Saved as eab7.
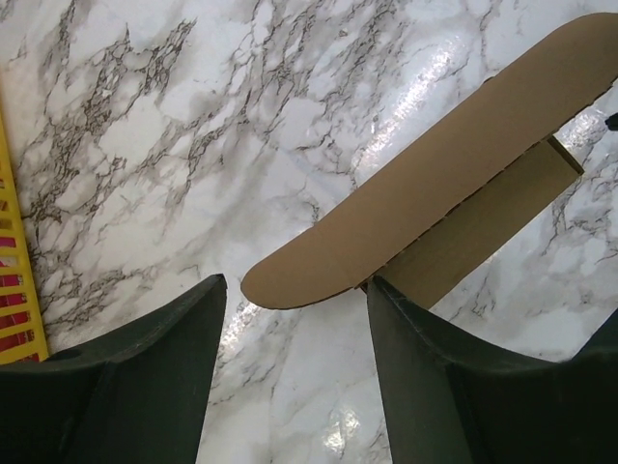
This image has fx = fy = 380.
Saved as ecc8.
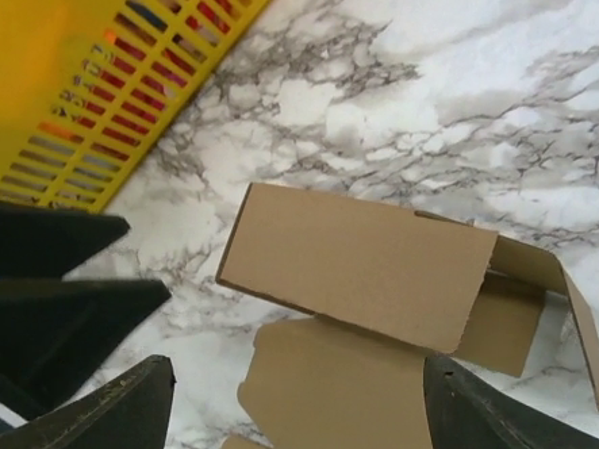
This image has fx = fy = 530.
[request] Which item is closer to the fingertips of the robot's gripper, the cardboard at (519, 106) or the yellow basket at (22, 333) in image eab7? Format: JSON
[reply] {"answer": "cardboard"}
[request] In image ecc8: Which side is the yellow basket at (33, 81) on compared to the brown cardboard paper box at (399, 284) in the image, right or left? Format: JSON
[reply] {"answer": "left"}
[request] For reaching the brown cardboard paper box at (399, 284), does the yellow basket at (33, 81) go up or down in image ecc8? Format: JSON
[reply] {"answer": "down"}
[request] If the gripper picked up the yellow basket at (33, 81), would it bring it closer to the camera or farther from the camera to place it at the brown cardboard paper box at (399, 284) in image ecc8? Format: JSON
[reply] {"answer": "closer"}
